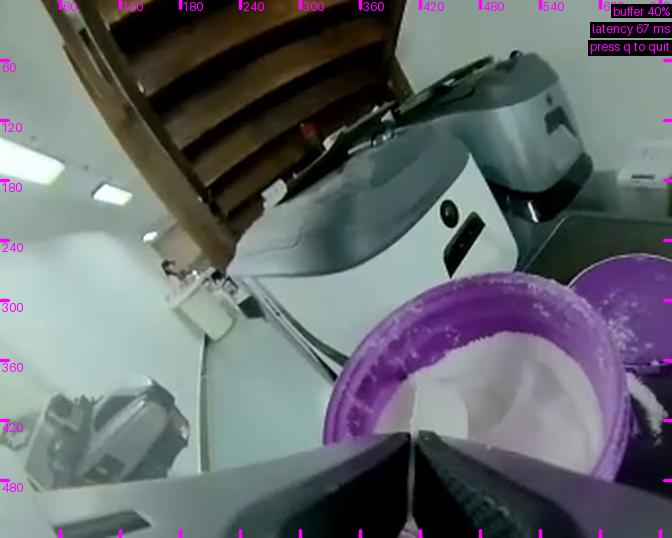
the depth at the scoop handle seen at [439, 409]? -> 11.8 cm.
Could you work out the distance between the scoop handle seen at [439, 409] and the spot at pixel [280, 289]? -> 48.8 cm.
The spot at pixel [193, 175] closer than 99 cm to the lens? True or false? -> False.
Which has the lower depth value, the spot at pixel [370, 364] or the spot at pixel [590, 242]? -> The spot at pixel [370, 364].
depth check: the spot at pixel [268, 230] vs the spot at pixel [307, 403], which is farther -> The spot at pixel [307, 403].
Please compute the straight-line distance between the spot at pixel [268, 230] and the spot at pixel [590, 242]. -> 56.2 cm.
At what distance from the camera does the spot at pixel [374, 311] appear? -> 49.1 cm.
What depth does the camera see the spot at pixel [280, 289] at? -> 58.1 cm.
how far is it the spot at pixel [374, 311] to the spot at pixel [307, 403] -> 153.5 cm.
